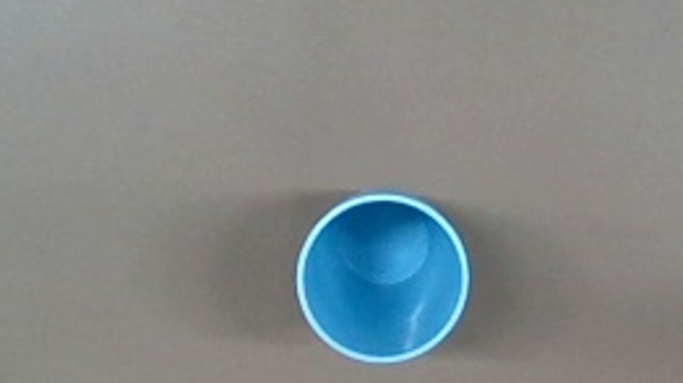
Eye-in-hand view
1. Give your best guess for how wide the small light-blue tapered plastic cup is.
I'd say 0.086 m.
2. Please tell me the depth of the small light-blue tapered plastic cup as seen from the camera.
Roughly 0.562 m.
